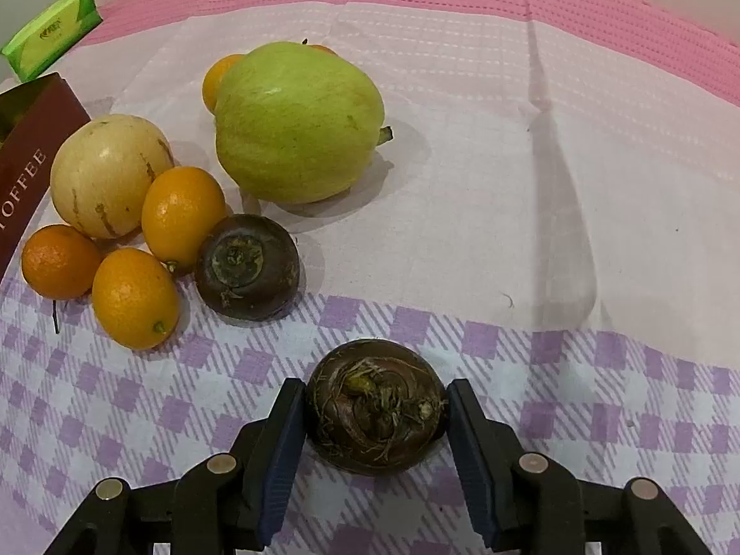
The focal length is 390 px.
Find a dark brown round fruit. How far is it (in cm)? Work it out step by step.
Position in the image: (376, 398)
Edge pixels: (307, 407), (446, 407)
Apparent size = 446 - 307 = 139 px
Physical size: about 3.9 cm
Distance = focal length * physical size / apparent size = 390 * 3.9 / 139 = 10.9 cm
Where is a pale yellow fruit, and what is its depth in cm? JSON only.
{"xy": [104, 170], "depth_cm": 12.5}
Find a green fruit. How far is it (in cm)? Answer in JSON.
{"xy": [298, 115], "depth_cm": 11.3}
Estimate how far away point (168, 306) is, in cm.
12.6
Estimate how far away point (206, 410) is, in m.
0.125
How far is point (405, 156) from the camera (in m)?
0.168
